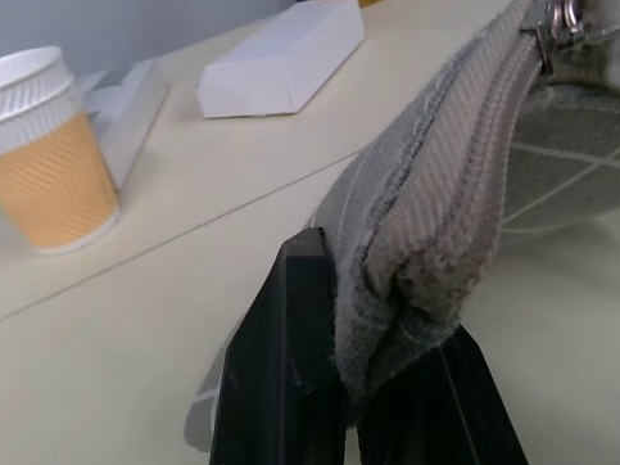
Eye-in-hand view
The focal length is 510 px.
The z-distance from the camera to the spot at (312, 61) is 37.7 cm.
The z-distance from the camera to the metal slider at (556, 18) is 6.4 cm.
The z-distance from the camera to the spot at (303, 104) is 36.6 cm.
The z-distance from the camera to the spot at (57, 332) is 22.9 cm.
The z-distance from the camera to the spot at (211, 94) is 37.6 cm.
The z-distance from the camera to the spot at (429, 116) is 6.3 cm.
